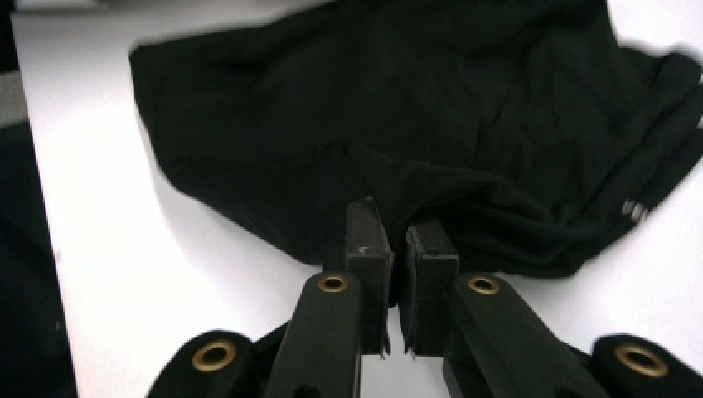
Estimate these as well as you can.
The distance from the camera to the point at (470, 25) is 0.221 metres.
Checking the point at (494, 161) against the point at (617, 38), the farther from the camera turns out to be the point at (617, 38).
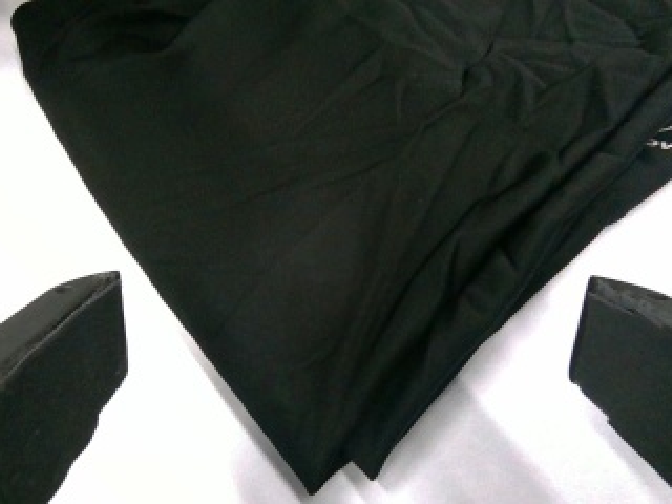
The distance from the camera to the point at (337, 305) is 0.129 metres.
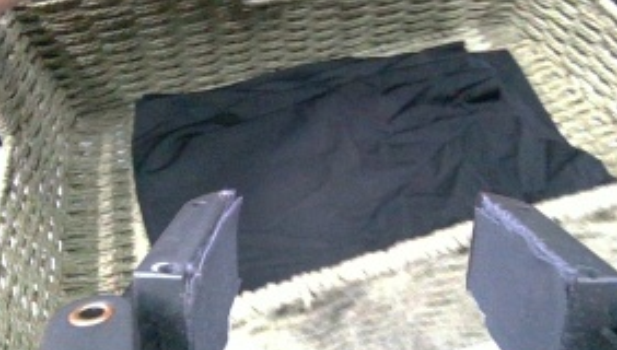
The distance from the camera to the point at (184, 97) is 0.366 metres.
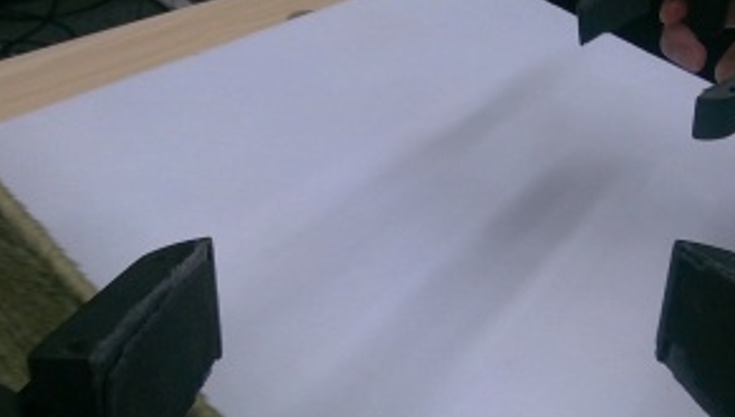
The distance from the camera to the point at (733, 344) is 0.077 metres.
